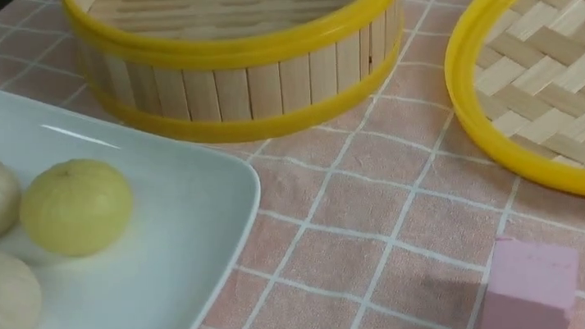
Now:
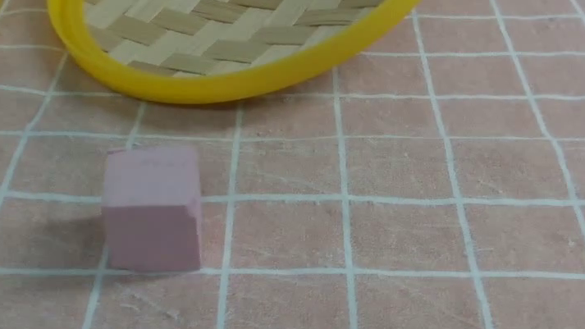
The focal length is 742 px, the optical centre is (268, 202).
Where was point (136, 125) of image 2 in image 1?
[510, 199]
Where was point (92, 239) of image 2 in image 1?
[461, 302]
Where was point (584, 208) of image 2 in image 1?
out of view
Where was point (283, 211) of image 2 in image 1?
out of view
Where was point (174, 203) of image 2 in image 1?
[555, 305]
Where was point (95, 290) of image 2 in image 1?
out of view
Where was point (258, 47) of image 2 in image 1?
out of view
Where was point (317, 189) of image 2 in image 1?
out of view
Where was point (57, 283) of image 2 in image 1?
out of view
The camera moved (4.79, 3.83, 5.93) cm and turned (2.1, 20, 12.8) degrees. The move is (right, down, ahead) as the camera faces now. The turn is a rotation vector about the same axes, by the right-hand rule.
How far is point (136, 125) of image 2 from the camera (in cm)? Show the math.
Match in image 1: (510, 199)
Lens distortion: small
Without the rotation = (510, 199) rotated by (-2.1, -20, -12.8) degrees = (242, 203)
Shift in x = 242 - 136 = 106 px
Pixels from centre = 242 - 268 = -26 px
Depth = (focal length * move right - pixels from centre * move ahead) / shift = (742 * 4.79 - (-26) * 5.93) / 106 = (3554.18 - (-154.18)) / 106 = 3708.36 / 106 = 35.0 cm
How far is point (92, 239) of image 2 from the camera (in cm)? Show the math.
Match in image 1: (461, 302)
Lens distortion: small
Without the rotation = (461, 302) rotated by (-2.1, -20, -12.8) degrees = (220, 311)
Shift in x = 220 - 92 = 128 px
Pixels from centre = 220 - 268 = -48 px
Depth = (focal length * move right - pixels from centre * move ahead) / shift = (742 * 4.79 - (-48) * 5.93) / 128 = (3554.18 - (-284.64)) / 128 = 3838.82 / 128 = 30.0 cm
